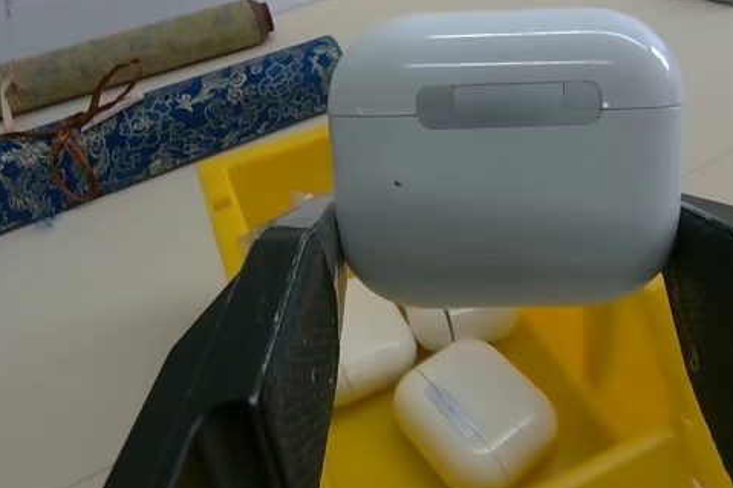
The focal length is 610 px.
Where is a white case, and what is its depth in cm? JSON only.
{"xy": [505, 141], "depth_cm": 8.5}
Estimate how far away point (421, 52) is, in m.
0.086
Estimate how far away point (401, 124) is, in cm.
8.6
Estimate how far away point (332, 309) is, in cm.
9.0
